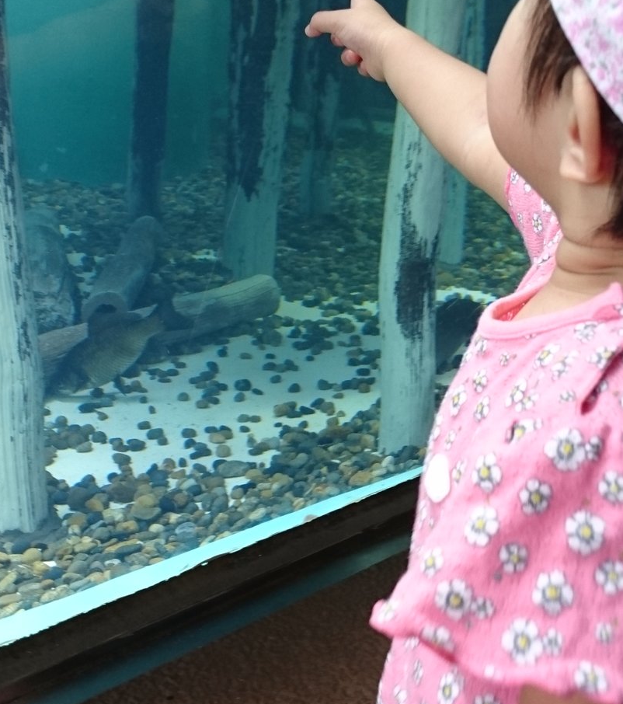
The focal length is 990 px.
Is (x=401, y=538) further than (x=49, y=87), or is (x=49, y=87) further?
(x=401, y=538)

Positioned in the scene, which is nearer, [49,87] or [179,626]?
[49,87]

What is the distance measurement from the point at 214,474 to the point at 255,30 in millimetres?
740

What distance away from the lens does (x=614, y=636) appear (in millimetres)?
487

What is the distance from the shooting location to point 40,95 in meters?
1.31

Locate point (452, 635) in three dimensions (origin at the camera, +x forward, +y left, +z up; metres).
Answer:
(0.52, -0.07, -0.15)

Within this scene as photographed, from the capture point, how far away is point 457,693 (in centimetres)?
66

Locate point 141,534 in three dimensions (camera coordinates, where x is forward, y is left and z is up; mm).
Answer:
(1632, 281, -303)

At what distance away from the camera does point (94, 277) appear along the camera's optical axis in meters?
1.45

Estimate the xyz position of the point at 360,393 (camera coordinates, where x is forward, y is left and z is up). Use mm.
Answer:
(2012, -98, -84)

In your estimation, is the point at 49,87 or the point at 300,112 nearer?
the point at 49,87

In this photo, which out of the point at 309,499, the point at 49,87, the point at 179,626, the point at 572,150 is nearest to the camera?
the point at 572,150

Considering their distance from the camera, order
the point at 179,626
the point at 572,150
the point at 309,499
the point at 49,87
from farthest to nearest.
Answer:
the point at 309,499, the point at 179,626, the point at 49,87, the point at 572,150

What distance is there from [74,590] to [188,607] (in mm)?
181

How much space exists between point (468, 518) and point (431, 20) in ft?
4.89

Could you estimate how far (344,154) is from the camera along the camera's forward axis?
1803mm

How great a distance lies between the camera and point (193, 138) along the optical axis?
5.01 feet

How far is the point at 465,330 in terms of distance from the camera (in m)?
2.14

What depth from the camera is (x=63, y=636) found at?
4.79 feet

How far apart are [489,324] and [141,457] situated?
1.06 m

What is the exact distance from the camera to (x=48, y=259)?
142 cm

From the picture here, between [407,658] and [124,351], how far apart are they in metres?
0.88

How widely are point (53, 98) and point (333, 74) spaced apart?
21.6 inches
